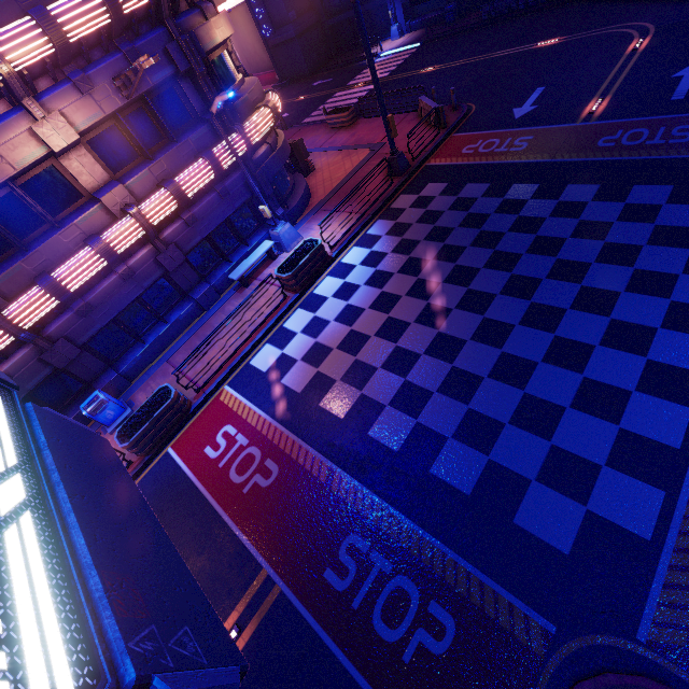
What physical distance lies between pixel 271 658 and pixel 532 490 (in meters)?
6.02

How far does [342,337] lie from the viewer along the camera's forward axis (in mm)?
11320

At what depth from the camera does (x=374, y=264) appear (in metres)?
13.1

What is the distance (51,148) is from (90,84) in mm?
2276

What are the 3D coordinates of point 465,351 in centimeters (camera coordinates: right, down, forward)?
(326, 19, 928)

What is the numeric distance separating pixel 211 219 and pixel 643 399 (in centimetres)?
1502

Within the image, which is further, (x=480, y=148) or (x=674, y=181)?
(x=480, y=148)

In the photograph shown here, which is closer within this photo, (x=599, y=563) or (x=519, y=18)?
(x=599, y=563)

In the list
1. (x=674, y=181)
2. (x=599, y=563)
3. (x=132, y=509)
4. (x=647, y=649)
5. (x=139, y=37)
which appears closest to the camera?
(x=132, y=509)

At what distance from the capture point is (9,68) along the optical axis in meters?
8.62

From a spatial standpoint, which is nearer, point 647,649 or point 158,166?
point 647,649

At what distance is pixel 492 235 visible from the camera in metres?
11.7

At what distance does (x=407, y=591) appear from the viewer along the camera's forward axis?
21.4 feet

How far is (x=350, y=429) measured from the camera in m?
9.12

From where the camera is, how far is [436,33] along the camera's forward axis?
28953 mm

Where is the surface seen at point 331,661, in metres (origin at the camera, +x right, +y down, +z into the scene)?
(-0.25, 5.80, 6.30)

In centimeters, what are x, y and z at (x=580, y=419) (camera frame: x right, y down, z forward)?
(497, 157, 724)

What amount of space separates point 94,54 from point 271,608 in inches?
622

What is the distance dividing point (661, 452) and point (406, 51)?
3655cm

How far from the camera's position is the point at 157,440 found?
436 inches

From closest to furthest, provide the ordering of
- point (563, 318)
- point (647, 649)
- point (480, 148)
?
1. point (647, 649)
2. point (563, 318)
3. point (480, 148)

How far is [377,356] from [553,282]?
17.5ft

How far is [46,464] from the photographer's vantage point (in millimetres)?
2197
